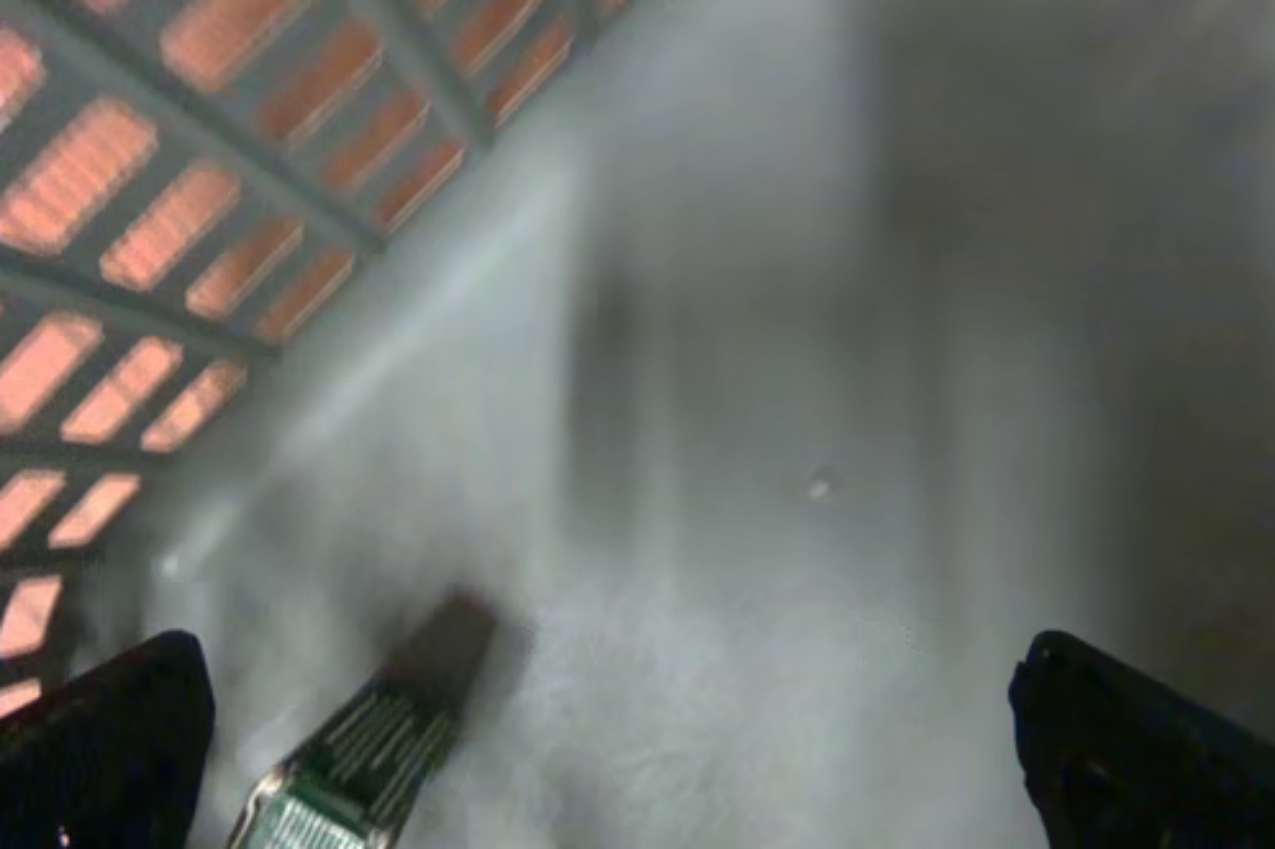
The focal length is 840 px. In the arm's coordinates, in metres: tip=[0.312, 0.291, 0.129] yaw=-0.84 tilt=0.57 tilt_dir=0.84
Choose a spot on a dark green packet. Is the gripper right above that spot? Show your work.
Dark green packet: pixel (332, 798)
Going straight down, the gripper lands at: (630, 574)
Error right in the image ≈ -0.050 m
Error up in the image ≈ -0.033 m
Image right, in the arm's axes = (cos(yaw), sin(yaw)) = (cos(-0.84), sin(-0.84)) = (0.667, -0.745)
Image up, in the arm's axes = (-sin(yaw), cos(yaw)) = (0.745, 0.667)
Move = error right * image right + error up * image up = -0.050 * (0.667, -0.745) + (-0.033) * (0.745, 0.667) = (-0.058, 0.015) m
New position = tip + move = (0.312, 0.291) + (-0.058, 0.015) = (0.254, 0.306) m
Length of the move = sqrt((-0.058)^2 + 0.015^2) = 0.060 m
Lined up (within 0.02 m)? 0.060 >= 0.02, so no
